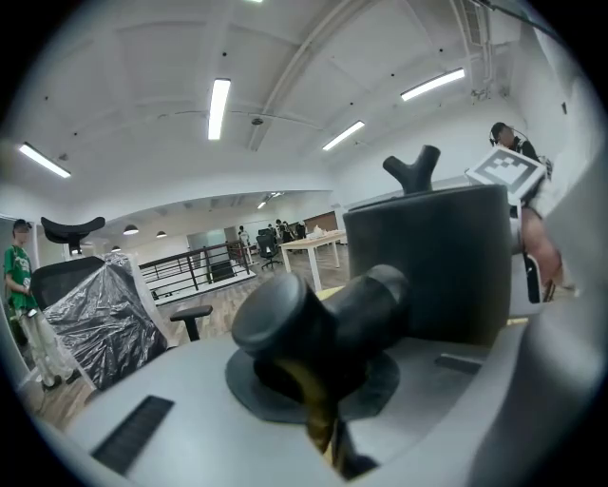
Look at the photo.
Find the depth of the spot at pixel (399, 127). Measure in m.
2.80 metres

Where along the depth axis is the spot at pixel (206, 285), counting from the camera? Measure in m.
3.07 metres

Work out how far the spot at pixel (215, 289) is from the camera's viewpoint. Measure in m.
2.89 metres

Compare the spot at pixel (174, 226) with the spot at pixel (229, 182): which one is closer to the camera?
the spot at pixel (229, 182)

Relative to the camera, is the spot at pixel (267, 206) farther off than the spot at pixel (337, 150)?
yes

